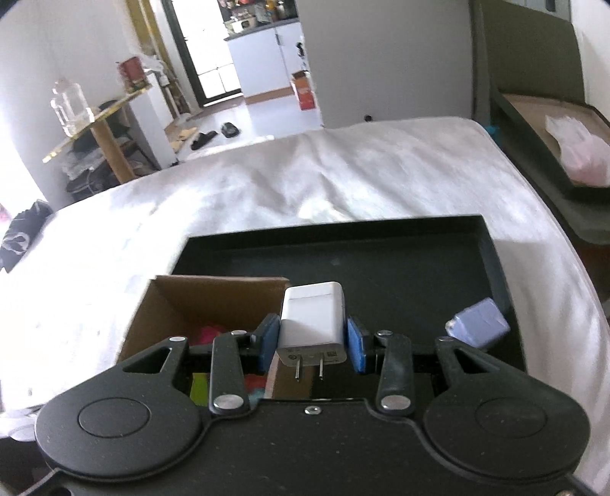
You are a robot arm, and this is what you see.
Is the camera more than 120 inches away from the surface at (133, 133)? No
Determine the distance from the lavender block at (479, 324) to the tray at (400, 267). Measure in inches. 4.6 inches
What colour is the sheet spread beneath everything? The sheet is white.
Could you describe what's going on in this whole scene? A black two-fingered gripper holds a small plug above a bed-like surface covered with a pale sheet. On the sheet are a shallow dark tray, an open cardboard box and a small pale purple object. Behind it, a doorway leads to a bright area with cabinets and shoes on the floor.
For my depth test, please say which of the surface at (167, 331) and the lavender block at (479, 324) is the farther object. The surface at (167, 331)
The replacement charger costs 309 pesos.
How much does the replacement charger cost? The replacement charger costs 309 pesos.
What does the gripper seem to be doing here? It seems to be moving a plug charger, perhaps to or from the cardboard box or the dark tray.
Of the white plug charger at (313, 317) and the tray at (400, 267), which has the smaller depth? The white plug charger
